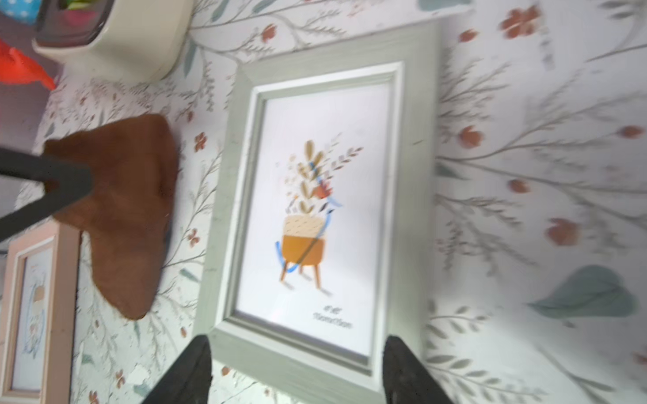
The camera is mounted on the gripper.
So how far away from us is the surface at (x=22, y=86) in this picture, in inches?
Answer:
Maybe 16.8 inches.
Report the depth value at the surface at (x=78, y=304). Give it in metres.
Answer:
0.308 metres, roughly.
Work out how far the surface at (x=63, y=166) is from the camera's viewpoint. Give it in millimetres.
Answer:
The depth is 148 millimetres.
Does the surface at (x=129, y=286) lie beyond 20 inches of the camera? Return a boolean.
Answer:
False
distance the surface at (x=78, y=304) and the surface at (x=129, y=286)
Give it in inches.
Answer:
5.0 inches
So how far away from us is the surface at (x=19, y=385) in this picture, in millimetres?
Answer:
The camera is 319 millimetres from the surface at (x=19, y=385).
